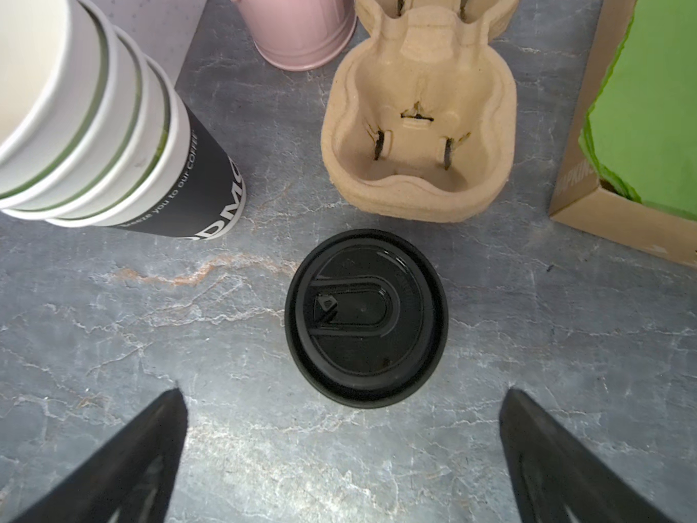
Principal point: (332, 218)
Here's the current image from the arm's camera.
Express the lidded takeout coffee's location in a fingertip-centered frame whose axes match the camera (x right, y down, z forward). Units: centimetres. (1.4, 0.1, 8.8)
What move, in centimetres along the camera axes (x right, y down, z forward), would bring the gripper's fingertips exactly to the pulp carrier? (5.5, -10.4, 14.5)
